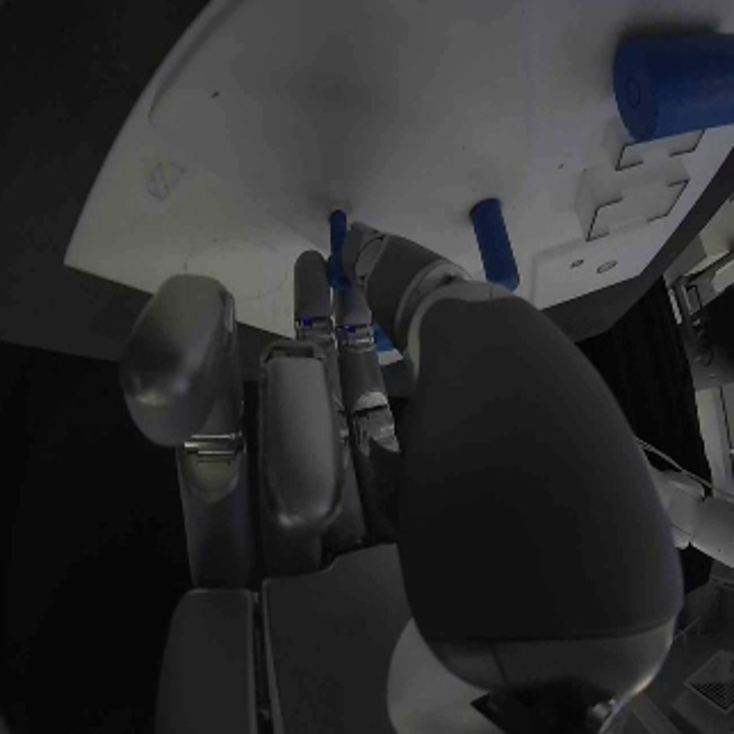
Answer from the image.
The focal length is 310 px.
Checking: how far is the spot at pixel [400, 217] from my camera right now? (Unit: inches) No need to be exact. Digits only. 5
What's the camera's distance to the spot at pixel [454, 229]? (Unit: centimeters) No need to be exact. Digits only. 15
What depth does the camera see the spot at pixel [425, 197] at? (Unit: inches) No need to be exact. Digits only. 5
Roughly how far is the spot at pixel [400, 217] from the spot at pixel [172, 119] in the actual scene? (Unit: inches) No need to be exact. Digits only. 4
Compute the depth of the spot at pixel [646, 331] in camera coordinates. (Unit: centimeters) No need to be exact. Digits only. 96
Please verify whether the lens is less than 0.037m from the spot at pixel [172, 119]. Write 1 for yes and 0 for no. 0
